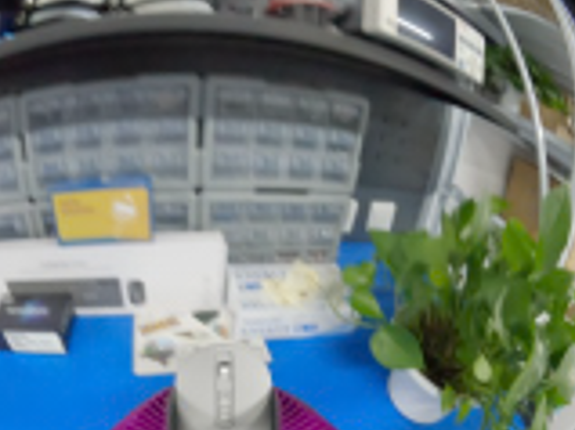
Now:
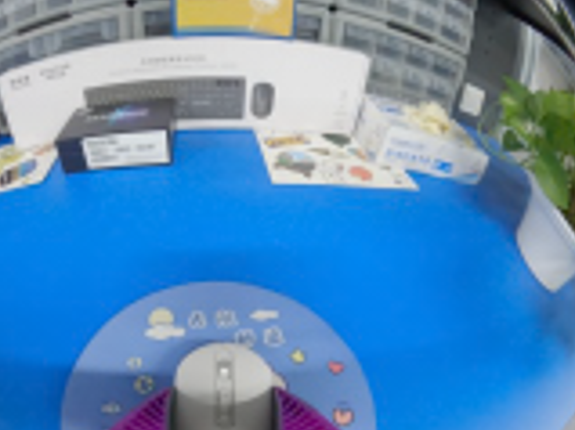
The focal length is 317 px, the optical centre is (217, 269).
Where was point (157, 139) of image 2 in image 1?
[53, 338]
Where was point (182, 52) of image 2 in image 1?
[68, 258]
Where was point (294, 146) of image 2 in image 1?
[163, 331]
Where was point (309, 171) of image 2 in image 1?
[166, 359]
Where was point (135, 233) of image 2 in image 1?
[38, 411]
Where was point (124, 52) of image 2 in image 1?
[29, 253]
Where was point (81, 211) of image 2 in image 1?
[6, 387]
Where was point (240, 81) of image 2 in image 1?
[115, 280]
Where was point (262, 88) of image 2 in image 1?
[134, 283]
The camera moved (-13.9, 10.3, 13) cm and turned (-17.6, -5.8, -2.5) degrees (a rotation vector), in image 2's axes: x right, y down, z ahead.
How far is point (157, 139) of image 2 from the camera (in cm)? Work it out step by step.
Match in image 1: (53, 338)
Lens distortion: too large to triangulate
Depth ≈ 33.0 cm
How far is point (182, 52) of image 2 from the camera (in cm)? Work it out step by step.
Match in image 1: (68, 258)
Lens distortion: too large to triangulate
Depth ≈ 32.4 cm
